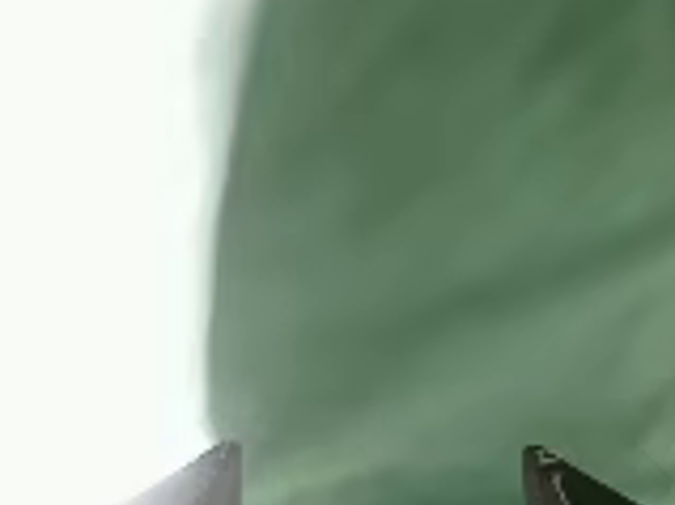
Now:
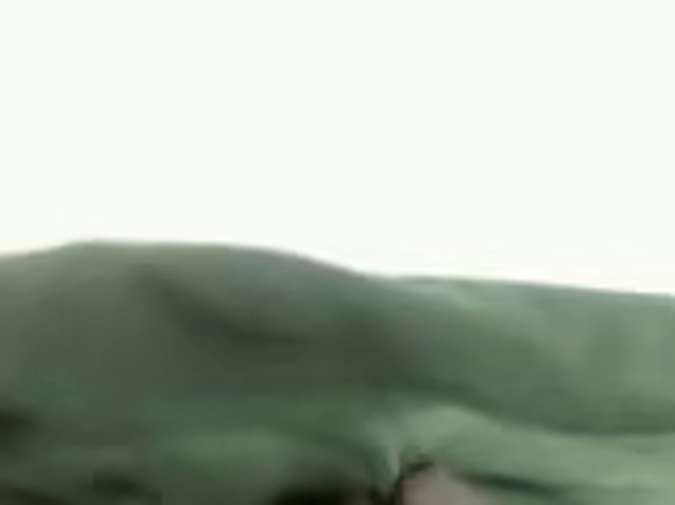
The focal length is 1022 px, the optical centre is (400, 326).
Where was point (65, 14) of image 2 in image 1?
out of view
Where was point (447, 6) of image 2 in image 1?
out of view
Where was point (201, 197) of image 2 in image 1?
out of view
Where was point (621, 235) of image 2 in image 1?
out of view
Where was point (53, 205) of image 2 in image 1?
out of view
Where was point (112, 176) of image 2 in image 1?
out of view
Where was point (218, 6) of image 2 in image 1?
out of view
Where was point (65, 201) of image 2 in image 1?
out of view
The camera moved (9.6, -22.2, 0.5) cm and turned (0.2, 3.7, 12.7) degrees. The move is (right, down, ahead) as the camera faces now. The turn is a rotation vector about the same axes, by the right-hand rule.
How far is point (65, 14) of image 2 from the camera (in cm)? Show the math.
Match in image 1: out of view, so can't triangulate
Depth ~ 15.2 cm
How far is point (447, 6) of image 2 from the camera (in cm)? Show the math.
Match in image 1: out of view, so can't triangulate
Depth ~ 19.8 cm
